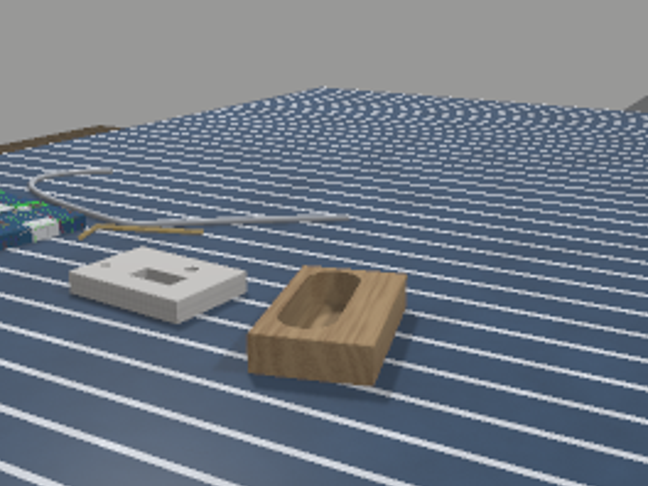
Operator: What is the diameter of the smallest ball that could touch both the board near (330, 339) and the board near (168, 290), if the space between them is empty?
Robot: 33 millimeters
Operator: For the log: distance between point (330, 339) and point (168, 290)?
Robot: 113 millimeters
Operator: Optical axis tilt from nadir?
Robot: 73 degrees
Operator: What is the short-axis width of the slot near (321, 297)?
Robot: 28 millimeters
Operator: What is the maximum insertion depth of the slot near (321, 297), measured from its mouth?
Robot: 18 millimeters
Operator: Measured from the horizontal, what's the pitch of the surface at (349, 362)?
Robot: 90 degrees
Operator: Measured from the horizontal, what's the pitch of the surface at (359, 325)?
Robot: 0 degrees
